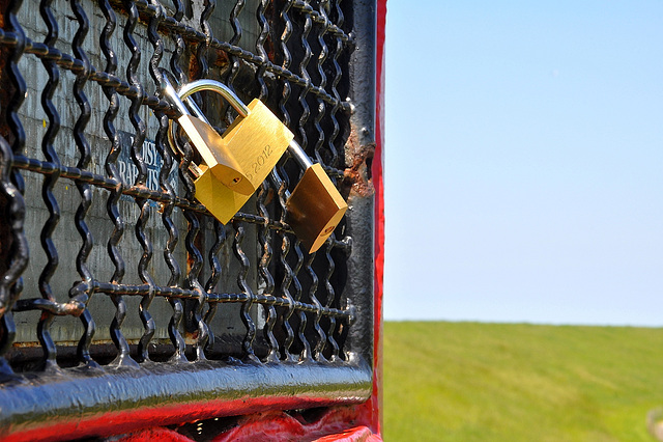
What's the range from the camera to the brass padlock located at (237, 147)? I'd say 17.3 in.
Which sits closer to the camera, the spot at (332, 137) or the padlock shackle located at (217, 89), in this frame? I'd say the padlock shackle located at (217, 89).
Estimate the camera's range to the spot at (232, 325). The camera is 22.1 in from the spot at (232, 325).
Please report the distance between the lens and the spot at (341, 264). The camera is 21.6 in from the spot at (341, 264).
